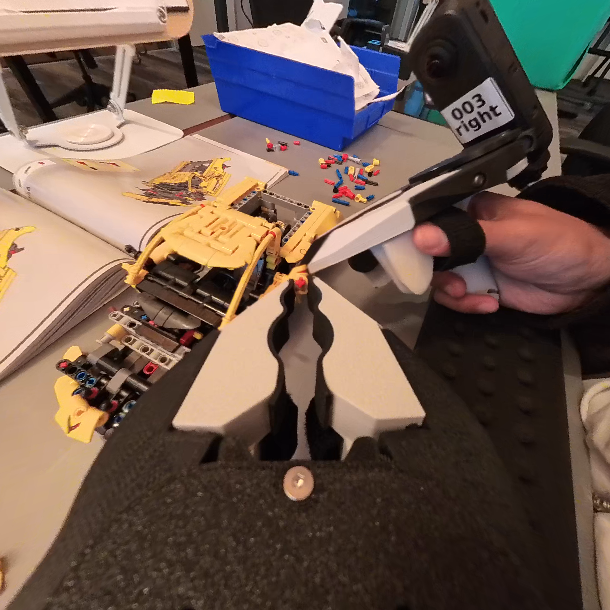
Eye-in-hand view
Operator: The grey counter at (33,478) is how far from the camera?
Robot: About 5.7 in
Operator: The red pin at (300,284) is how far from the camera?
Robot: About 5.6 in
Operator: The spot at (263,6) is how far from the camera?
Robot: About 37.2 in
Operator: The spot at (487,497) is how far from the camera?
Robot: About 2.0 in
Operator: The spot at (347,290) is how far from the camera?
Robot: About 10.0 in
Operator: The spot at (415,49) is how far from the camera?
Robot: About 6.4 in
